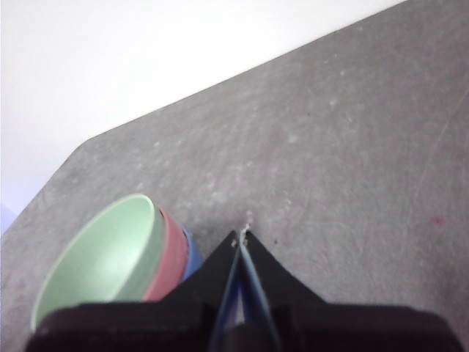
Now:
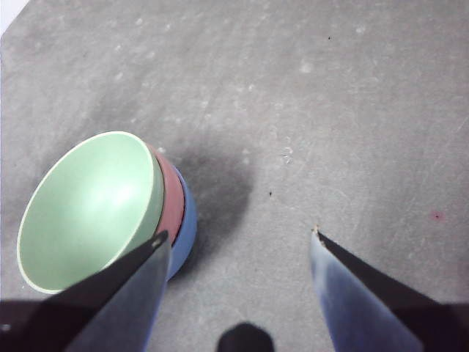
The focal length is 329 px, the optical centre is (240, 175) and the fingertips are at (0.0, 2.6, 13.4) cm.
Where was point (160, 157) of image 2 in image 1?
[163, 209]
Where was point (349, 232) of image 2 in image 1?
[356, 256]
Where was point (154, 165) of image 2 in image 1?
[155, 213]
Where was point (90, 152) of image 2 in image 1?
[105, 224]
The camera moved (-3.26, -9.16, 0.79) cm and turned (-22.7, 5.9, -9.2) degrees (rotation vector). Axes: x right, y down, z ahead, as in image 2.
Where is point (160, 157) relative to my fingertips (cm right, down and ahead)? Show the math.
In image 1: (163, 209)
Lens distortion: small
With the camera's turn undone = (163, 209) rotated by (22.7, -5.9, 9.2) degrees = (128, 58)
Shift in y = 58 − 157 = -99 px
Pixels from centre = 58 − 175 = -117 px
Depth = (focal length × move down − pixels from centre × move ahead) ÷ shift = (329 × (-9.16) − (-117) × 0.79) ÷ (-99) = (-3013.64 − (-92.43)) ÷ (-99) = -2921.21 ÷ (-99) = 29.5 cm
Right of the camera = (x − centre x) × depth ÷ focal length = (160 − 240) × 29.5 ÷ 329 = -7.2 cm
Down from the camera = (y − centre y) × depth ÷ focal length = (157 − 175) × 29.5 ÷ 329 = -1.6 cm
From the fingertips = (right, down, depth) − fingertips = (-7.2, -1.6, 29.5) − (0.0, 2.6, 13.4) = (-7.2, -4.2, 16.1) cm
Would closing now pinch that exact spot? no
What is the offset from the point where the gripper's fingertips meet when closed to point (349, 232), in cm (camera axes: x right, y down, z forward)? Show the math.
In image 1: (356, 256)
Lens distortion: small
With the camera's turn undone = (356, 256) rotated by (22.7, -5.9, 9.2) degrees = (313, 138)
Shift in y = 138 − 232 = -94 px
Pixels from centre = 138 − 175 = -37 px
Depth = (focal length × move down − pixels from centre × move ahead) ÷ shift = (329 × (-9.16) − (-37) × 0.79) ÷ (-94) = (-3013.64 − (-29.23)) ÷ (-94) = -2984.41 ÷ (-94) = 31.7 cm
Right of the camera = (x − centre x) × depth ÷ focal length = (349 − 240) × 31.7 ÷ 329 = 10.5 cm
Down from the camera = (y − centre y) × depth ÷ focal length = (232 − 175) × 31.7 ÷ 329 = 5.5 cm
From the fingertips = (right, down, depth) − fingertips = (10.5, 5.5, 31.7) − (0.0, 2.6, 13.4) = (10.5, 2.9, 18.3) cm
Would closing now pinch that exact spot? no
